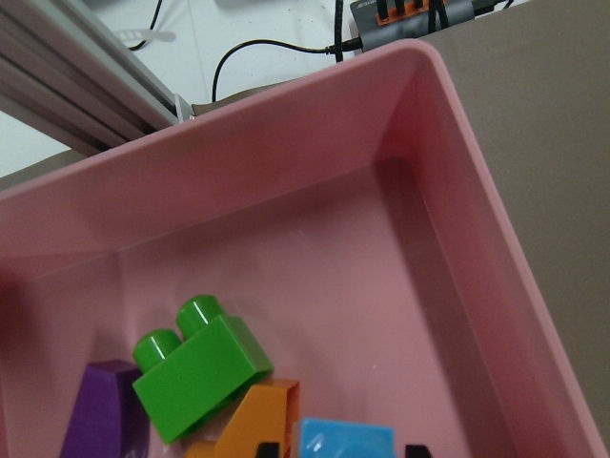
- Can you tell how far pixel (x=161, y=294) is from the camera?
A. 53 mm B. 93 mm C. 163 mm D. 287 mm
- D
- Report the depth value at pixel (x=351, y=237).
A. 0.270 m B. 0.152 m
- A
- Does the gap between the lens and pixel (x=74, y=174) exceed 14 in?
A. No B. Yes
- A
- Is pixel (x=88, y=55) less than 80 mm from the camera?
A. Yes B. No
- B
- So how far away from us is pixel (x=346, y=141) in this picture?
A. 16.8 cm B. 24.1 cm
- B
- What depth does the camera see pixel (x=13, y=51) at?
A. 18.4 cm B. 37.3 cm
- A
